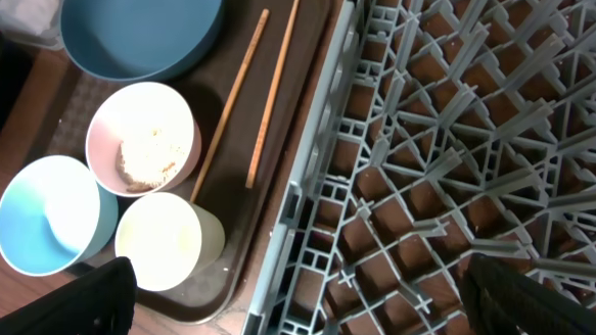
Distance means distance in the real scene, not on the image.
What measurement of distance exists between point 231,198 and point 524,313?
1.001 ft

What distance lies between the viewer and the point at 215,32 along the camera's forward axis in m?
0.363

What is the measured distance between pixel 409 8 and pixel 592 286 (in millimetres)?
292

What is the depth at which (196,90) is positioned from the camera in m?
0.385

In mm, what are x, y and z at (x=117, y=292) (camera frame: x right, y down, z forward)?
(-49, 34, 89)

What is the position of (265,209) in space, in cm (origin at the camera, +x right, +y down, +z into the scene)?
(-3.4, 4.4, 34.2)

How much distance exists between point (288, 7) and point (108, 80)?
0.716 ft

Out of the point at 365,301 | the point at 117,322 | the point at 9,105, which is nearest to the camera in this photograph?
the point at 117,322

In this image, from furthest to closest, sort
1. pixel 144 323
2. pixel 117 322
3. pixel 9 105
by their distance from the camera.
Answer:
1. pixel 9 105
2. pixel 144 323
3. pixel 117 322

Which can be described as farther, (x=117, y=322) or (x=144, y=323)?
(x=144, y=323)

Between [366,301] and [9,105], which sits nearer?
[366,301]

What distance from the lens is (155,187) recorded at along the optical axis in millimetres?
341

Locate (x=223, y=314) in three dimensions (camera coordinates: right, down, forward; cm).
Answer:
(-7.4, 14.5, 32.8)

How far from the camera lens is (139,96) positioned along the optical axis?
0.345 metres

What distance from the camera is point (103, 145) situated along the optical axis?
351 mm

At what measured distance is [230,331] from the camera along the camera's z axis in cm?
32.4

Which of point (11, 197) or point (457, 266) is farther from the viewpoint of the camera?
point (11, 197)

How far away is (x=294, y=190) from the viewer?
25.6cm

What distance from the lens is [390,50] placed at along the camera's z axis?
346mm

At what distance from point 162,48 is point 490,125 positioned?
1.235 ft

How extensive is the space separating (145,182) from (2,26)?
1.083 ft

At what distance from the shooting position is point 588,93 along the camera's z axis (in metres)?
0.299

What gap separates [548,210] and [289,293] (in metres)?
0.243
